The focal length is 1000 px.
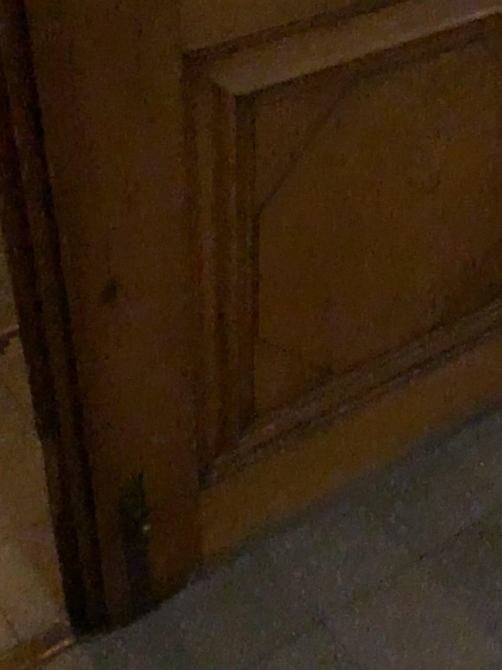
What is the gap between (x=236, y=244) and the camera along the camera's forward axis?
4.17 ft

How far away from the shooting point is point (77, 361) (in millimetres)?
1226

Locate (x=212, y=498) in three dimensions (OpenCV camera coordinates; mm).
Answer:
(-57, 246, 1547)

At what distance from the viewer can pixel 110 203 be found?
3.59 ft

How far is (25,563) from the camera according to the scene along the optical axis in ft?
5.46

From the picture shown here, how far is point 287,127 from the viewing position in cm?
121

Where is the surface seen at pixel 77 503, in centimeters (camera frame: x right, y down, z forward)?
(-24, 23, 141)

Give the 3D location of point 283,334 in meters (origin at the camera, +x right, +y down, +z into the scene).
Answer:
(0.05, 0.00, 1.43)

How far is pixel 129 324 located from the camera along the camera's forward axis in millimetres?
1223

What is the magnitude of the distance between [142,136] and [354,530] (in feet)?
2.88

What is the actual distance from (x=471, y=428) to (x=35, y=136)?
113cm

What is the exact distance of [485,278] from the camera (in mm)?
1649

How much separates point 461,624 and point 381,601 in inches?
4.9

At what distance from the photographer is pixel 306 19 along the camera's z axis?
112 centimetres

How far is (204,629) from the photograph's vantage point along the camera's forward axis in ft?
5.12
